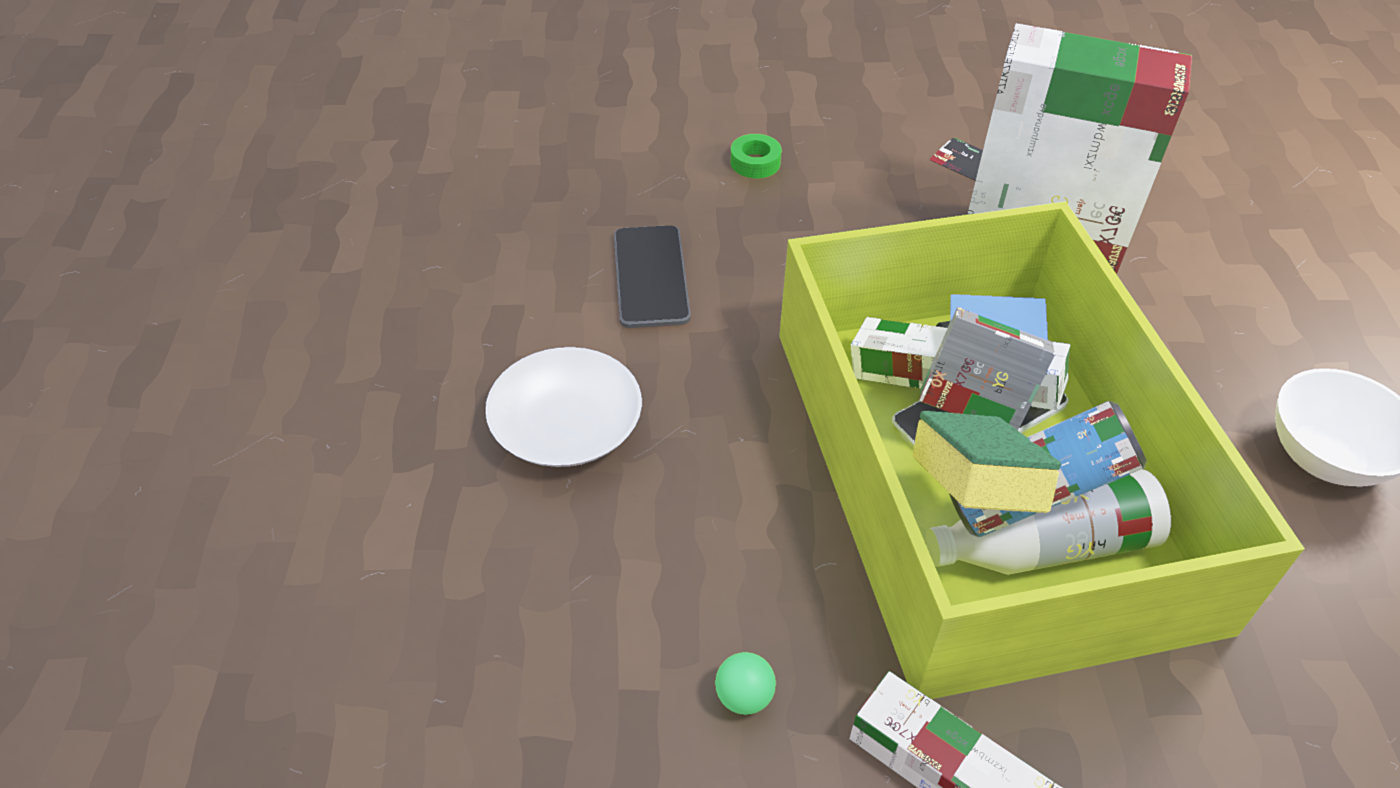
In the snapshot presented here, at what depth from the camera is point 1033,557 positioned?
83.2 centimetres

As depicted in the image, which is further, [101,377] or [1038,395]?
[101,377]

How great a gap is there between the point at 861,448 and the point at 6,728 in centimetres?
64.8

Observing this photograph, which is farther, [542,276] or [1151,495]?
[542,276]

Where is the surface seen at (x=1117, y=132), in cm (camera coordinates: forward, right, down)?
(99.0, 37.7, -23.6)

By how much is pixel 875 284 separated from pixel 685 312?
0.597 feet

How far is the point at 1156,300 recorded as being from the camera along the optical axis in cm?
108.1

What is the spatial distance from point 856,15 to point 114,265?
0.93 meters

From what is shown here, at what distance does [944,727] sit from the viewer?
2.444 ft

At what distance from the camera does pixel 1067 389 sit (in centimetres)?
99.8

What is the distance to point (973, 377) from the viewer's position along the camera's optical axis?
88.4 cm

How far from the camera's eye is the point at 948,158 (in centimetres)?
122.8

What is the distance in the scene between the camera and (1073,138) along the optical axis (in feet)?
3.31

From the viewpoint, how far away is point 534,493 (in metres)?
0.92

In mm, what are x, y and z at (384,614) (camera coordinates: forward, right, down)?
(843, -242, 169)

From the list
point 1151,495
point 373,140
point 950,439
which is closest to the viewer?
point 950,439

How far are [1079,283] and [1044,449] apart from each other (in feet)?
0.83
